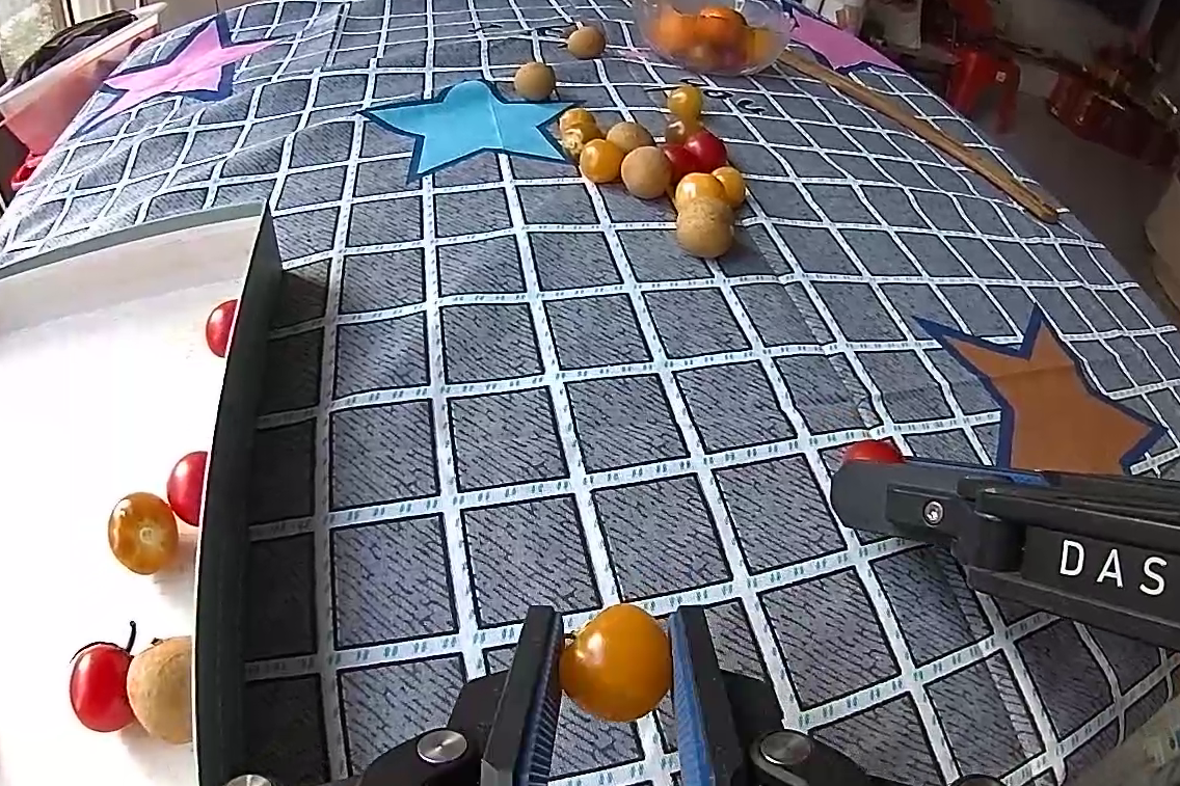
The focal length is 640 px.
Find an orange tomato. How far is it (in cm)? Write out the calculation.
Pixel: (618, 661)
Endpoints: (576, 703), (663, 628)
Span in pixels = √((663 - 576)² + (703 - 628)²) = 115 px
Actual span ≈ 2.1 cm
Distance from the camera = focal length · actual span / span in pixels = 640 · 2.1 / 115 = 11.7 cm
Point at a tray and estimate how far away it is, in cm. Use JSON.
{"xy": [92, 339], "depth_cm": 19.8}
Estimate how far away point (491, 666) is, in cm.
15.7
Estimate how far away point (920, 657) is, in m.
0.17
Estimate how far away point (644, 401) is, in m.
0.22
